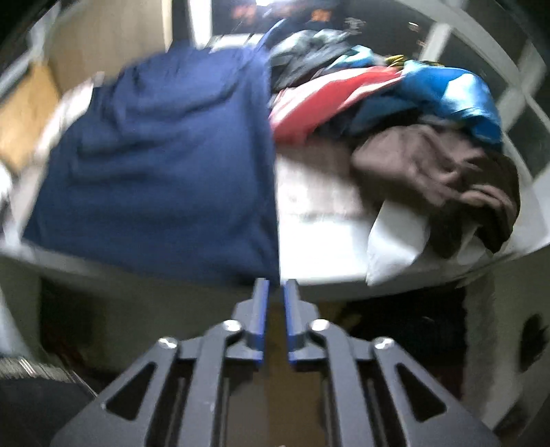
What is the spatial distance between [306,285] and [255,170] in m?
0.142

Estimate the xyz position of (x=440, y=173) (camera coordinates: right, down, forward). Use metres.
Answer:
(0.177, -0.061, 0.169)

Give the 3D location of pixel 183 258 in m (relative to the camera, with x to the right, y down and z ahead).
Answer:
(-0.099, 0.031, 0.213)

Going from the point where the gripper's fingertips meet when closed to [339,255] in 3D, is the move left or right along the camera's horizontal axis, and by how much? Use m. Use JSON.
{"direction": "right", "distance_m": 0.073}

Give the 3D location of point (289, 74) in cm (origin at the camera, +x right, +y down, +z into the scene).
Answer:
(2.6, -26.4, 28.9)

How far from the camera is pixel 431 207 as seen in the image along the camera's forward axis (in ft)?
0.565

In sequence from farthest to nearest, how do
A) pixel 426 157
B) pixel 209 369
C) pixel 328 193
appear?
pixel 328 193 → pixel 426 157 → pixel 209 369

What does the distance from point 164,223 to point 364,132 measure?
0.962 feet

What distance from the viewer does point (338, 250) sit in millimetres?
237

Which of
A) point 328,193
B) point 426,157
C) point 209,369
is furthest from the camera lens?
point 328,193

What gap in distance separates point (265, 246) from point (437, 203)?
184 mm

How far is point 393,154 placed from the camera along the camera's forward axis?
0.195 meters

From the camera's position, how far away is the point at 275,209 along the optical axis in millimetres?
224

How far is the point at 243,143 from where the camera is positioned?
248 millimetres

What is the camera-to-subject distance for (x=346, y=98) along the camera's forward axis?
0.229 metres

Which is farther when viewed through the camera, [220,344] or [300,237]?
[300,237]

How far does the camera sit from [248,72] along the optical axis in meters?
0.325

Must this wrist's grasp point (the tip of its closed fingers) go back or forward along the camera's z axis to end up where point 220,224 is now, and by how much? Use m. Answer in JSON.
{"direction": "forward", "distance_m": 0.087}

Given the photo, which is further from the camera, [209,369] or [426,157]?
[426,157]

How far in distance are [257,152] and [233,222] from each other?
3.61 inches

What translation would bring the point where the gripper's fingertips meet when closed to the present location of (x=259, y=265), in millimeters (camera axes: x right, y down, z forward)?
(-16, -1, 83)

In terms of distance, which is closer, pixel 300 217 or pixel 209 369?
pixel 209 369

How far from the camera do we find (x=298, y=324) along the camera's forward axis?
81 millimetres

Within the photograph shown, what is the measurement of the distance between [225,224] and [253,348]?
0.160m

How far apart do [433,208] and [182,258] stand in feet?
0.888

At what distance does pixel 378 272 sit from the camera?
0.706ft

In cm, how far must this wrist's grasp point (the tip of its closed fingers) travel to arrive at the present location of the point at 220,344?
6.6
